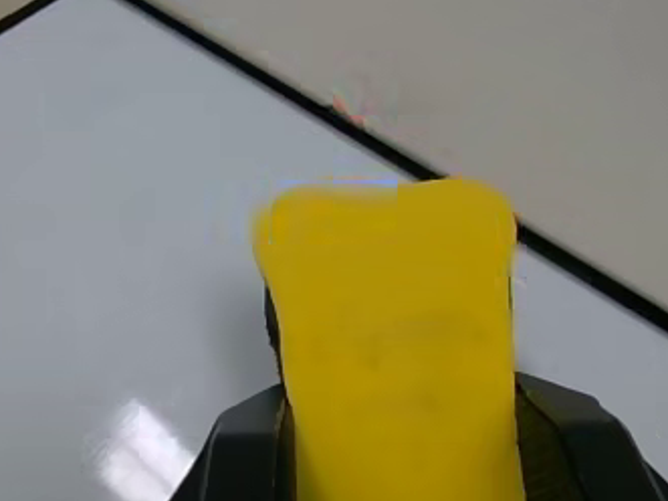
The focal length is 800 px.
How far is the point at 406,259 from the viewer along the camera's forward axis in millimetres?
104

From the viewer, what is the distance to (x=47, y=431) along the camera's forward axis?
137 mm

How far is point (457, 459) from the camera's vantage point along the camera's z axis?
90 millimetres

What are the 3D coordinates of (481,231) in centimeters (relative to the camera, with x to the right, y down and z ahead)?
(2.0, -0.2, 10.7)

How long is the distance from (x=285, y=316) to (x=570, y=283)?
0.068m

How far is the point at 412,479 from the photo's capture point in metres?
0.089

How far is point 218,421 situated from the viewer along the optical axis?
3.48 inches

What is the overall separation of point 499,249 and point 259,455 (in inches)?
1.80

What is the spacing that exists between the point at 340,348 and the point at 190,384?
0.169 feet

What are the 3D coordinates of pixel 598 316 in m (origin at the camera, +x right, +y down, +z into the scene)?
(0.047, 0.012, 0.142)

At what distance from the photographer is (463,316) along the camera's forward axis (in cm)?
10.0

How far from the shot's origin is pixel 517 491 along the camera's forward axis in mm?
88

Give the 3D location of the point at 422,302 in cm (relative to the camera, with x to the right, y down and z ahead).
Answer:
(1.1, 0.7, 10.0)

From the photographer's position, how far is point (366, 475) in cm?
8.9

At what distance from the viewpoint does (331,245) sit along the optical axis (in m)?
0.105

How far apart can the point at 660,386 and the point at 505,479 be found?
0.056 m

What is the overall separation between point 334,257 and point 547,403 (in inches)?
1.30
